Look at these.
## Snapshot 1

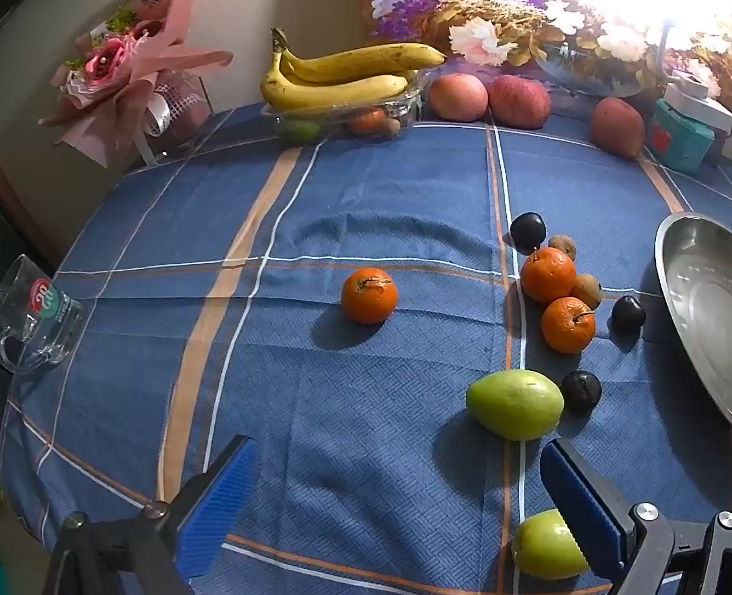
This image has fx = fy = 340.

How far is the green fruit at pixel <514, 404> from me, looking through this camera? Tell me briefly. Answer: 15.2 centimetres, roughly.
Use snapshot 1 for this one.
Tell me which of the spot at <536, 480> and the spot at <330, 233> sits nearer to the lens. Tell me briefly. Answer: The spot at <536, 480>, it seems.
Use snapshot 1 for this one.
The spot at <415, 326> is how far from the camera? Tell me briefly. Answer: It's roughly 22.0 centimetres from the lens.
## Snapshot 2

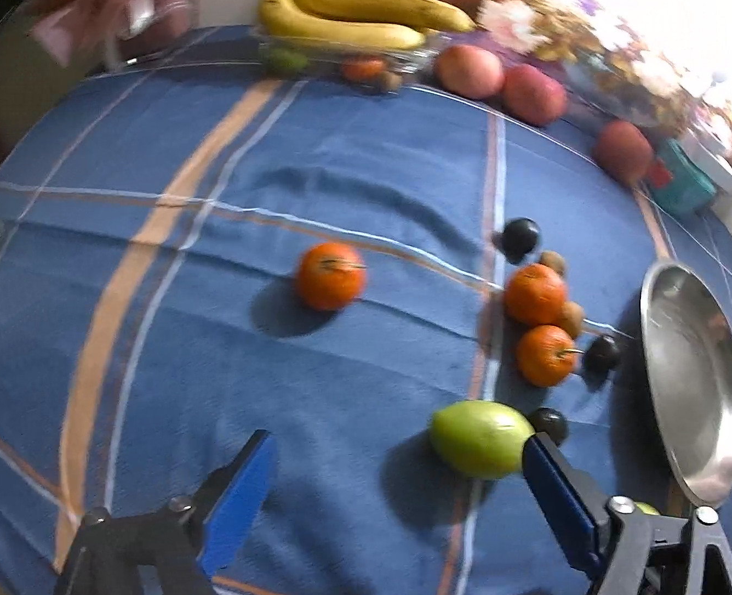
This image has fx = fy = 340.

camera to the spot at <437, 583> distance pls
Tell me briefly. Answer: Maybe 12.2 centimetres.
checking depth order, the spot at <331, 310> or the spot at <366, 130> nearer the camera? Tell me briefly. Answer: Pretty sure it's the spot at <331, 310>.
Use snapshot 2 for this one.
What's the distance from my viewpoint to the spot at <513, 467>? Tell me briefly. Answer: The depth is 13.4 centimetres.
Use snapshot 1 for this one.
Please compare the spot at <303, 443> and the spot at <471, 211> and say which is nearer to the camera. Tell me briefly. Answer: The spot at <303, 443> is nearer the lens.
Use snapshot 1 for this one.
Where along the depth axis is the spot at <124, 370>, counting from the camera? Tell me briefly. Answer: About 24.2 centimetres from the camera.
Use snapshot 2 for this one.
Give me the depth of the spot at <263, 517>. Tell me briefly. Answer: About 13.0 centimetres from the camera.
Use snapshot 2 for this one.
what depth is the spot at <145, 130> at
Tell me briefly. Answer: 24.1 centimetres or so.
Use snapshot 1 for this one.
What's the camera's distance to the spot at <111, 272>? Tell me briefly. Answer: The camera is 32.7 centimetres from the spot at <111, 272>.
